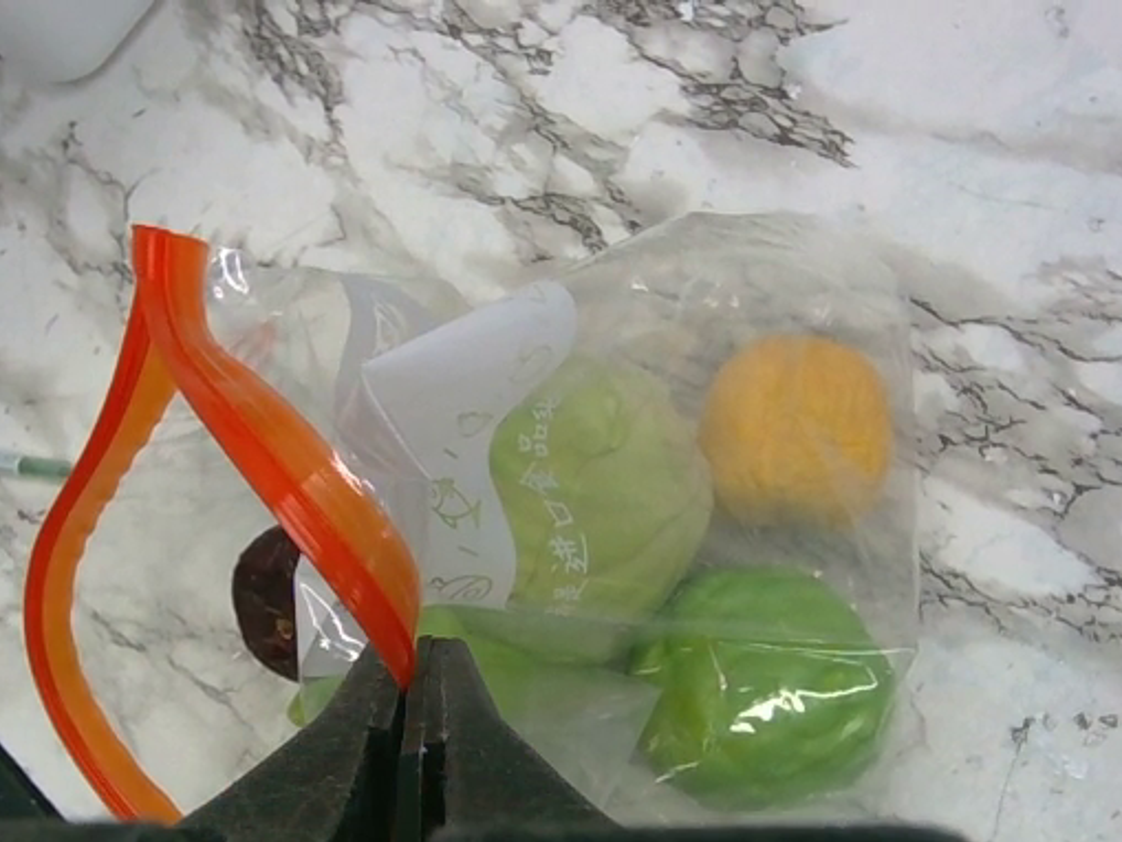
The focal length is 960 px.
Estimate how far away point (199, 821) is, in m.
0.078
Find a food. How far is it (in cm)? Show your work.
Location: (768, 671)
Opposite edges: (750, 570), (778, 802)
Size in pixels = √((778 - 750)² + (802 - 570)²) = 234 px
Physical size ≈ 6.8 cm
Distance = focal length · physical size / size in pixels = 960 · 6.8 / 234 = 27.9 cm
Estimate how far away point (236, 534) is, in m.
0.375
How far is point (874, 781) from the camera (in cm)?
29.8
